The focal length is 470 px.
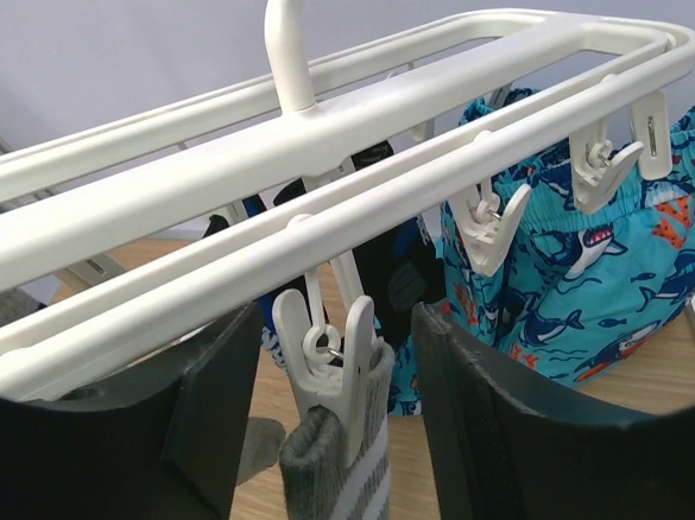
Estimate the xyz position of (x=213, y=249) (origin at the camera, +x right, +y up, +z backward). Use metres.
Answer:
(-0.035, 0.003, -0.121)

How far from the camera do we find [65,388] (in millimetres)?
100

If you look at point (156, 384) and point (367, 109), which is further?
point (367, 109)

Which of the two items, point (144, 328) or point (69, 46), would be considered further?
point (69, 46)

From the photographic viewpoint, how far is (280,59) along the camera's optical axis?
156 millimetres

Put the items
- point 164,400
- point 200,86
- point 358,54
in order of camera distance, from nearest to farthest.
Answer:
point 164,400 < point 358,54 < point 200,86

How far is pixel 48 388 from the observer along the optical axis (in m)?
0.10

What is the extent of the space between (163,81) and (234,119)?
0.43 meters

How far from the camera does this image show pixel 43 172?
17.6 centimetres

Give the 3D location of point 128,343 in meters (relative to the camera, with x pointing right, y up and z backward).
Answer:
(-0.050, -0.019, -0.105)

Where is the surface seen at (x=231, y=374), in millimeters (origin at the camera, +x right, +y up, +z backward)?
(-28, -28, -111)

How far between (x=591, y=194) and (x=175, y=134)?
19.0 centimetres

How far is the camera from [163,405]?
0.07 m

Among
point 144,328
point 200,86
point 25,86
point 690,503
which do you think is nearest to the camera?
point 690,503

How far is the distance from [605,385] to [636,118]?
13.18 inches

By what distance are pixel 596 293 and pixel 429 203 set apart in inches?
8.10

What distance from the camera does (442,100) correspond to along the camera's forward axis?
7.40 inches

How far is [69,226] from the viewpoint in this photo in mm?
133

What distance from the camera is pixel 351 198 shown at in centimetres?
13.4

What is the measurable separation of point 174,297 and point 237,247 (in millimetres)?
23

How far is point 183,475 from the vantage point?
81 mm

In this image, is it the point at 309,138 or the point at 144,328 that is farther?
the point at 309,138

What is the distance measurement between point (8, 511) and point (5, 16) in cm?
71.5
